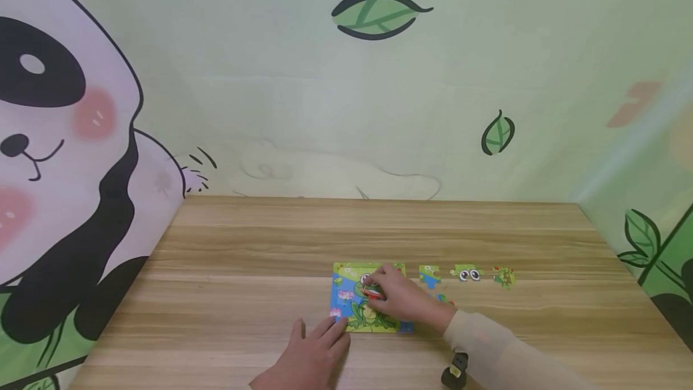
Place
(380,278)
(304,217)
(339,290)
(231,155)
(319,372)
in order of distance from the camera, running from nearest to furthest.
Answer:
(319,372) → (380,278) → (339,290) → (231,155) → (304,217)

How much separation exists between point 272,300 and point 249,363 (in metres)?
0.11

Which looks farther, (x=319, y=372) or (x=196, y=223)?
(x=196, y=223)

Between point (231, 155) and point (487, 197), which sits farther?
point (487, 197)

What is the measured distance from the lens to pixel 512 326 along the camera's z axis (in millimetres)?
509

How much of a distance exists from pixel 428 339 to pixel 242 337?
1.045 feet

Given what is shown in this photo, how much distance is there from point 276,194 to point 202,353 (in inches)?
15.49

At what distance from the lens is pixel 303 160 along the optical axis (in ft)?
2.13

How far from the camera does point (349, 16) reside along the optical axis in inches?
16.41

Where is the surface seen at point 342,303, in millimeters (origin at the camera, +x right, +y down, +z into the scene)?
(-6, 225, 546)

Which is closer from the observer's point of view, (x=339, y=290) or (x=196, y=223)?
(x=339, y=290)

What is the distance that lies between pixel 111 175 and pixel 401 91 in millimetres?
551

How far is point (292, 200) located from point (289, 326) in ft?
1.12

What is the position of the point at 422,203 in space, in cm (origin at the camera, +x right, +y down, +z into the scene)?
(19.4, 2.5, 74.3)

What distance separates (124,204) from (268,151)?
10.98 inches

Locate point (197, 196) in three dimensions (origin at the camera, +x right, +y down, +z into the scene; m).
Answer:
(-0.374, 0.005, 0.751)

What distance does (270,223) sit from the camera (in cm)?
69.6

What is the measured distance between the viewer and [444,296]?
0.56 m

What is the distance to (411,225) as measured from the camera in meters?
0.69

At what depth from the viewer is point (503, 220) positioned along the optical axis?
70.0 cm

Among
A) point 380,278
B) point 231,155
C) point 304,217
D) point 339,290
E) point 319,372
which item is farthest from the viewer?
point 304,217

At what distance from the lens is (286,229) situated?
682 millimetres

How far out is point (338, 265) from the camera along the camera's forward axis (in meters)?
0.61
